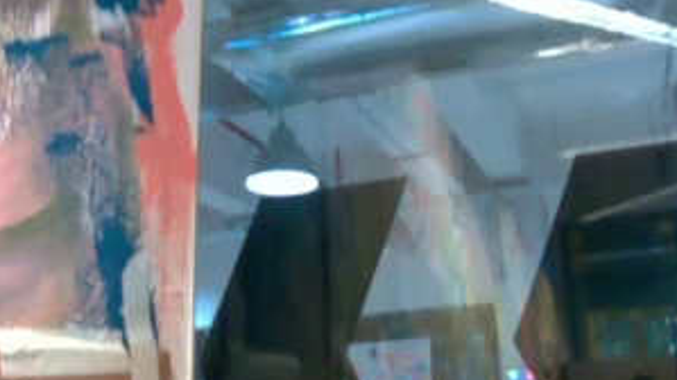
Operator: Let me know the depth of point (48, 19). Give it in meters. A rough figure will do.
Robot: It's roughly 0.77m from the lens.
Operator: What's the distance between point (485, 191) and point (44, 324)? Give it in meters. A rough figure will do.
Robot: Straight line: 0.48m.
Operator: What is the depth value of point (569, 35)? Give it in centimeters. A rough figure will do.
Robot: 84cm from the camera.
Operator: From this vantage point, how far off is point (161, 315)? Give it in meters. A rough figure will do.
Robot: I'd say 0.89m.
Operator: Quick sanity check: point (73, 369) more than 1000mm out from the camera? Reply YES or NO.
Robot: NO
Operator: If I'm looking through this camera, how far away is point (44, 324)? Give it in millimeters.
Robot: Depth: 721mm.
